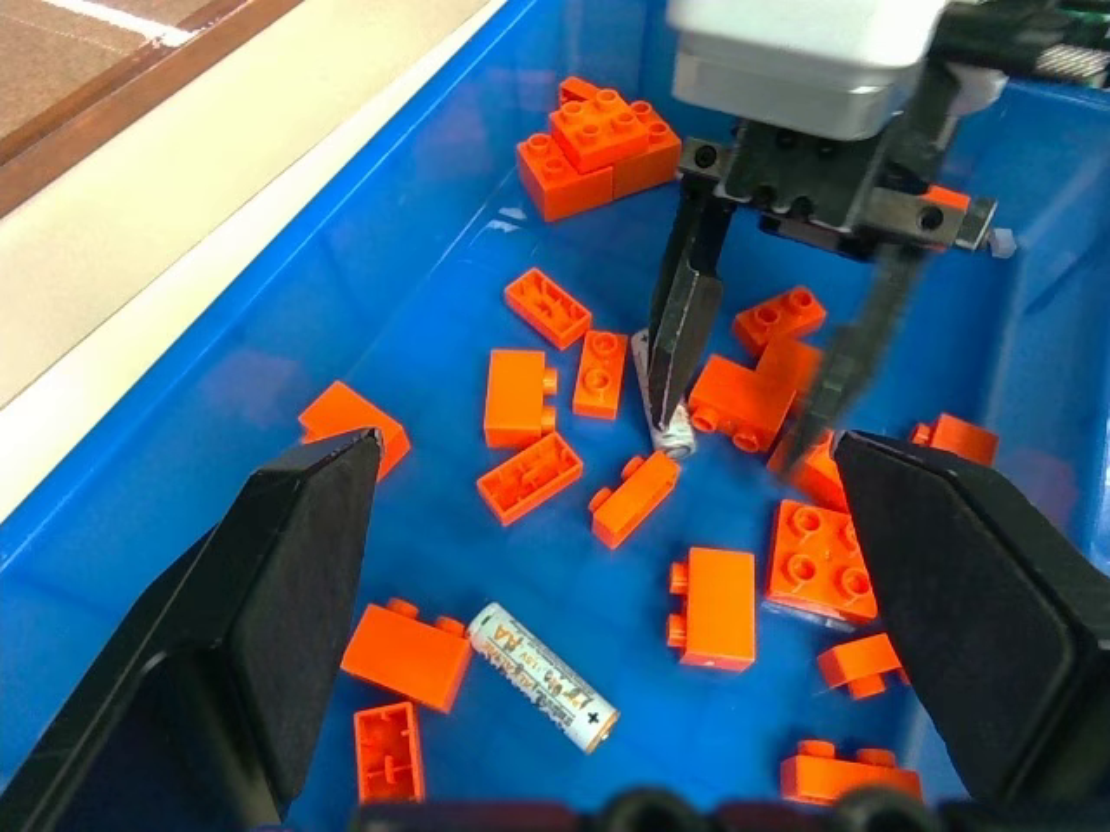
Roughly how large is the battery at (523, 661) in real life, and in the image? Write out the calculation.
Real size ≈ 4.5 cm
Endpoints: (475, 617), (606, 736)
Size in pixels = √((606 - 475)² + (736 - 617)²) = 177 px
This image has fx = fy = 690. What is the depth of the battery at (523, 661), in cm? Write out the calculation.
Distance = focal length · real size / size in pixels = 690 · 4.5 / 177 = 17.5 cm
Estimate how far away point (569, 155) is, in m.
0.26
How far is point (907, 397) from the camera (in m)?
0.23
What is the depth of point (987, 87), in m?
0.15
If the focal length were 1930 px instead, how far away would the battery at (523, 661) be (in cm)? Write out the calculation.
Distance = focal length · real size / size in pixels = 1930 · 4.5 / 177 = 49.1 cm
